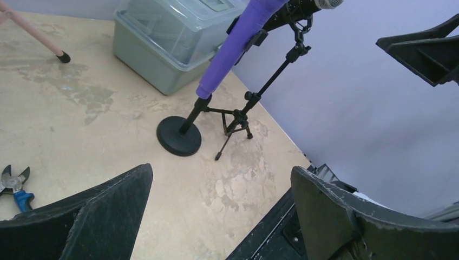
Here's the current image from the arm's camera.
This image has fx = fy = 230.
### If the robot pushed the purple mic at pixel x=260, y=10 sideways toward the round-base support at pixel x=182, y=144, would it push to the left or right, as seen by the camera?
left

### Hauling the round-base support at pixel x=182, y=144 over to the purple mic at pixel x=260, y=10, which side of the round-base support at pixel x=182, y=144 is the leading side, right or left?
right

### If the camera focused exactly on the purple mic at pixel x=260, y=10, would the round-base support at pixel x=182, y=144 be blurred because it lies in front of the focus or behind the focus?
behind the focus

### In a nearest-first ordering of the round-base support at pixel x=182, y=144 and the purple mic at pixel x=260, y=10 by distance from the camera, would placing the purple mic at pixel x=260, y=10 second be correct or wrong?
wrong

